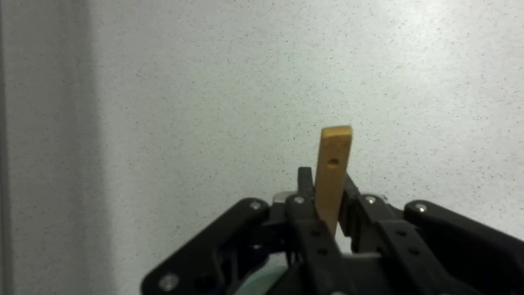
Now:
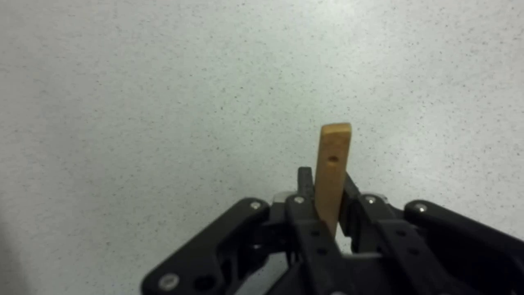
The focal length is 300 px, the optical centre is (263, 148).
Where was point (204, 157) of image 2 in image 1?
[271, 174]
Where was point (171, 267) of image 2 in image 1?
on the gripper
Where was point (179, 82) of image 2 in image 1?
[266, 110]
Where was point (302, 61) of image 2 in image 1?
[373, 114]
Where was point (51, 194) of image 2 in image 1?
[148, 174]
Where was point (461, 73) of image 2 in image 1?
out of view
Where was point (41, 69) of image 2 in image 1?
[168, 80]
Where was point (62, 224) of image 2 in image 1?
[149, 200]
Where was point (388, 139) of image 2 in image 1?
[440, 199]
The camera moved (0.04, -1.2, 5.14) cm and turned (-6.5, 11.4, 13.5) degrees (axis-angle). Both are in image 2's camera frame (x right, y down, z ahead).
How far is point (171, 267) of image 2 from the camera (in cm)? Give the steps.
Match in image 1: it moves with the camera, so can't triangulate
Depth ≈ 8.8 cm
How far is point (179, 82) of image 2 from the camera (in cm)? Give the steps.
Match in image 1: (266, 110)
Lens distortion: small
Corrected for the turn = (266, 110) rotated by (6.5, -11.4, -13.5) degrees = (192, 81)
Shift in x = 192 - 179 = 13 px
Pixels from centre = 192 - 263 = -71 px
Depth = (focal length · move right - pixels from centre · move ahead) / shift = (300 · 0.04 - (-71) · 5.14) / 13 = (12 - (-364.94)) / 13 = 376.94 / 13 = 29.0 cm
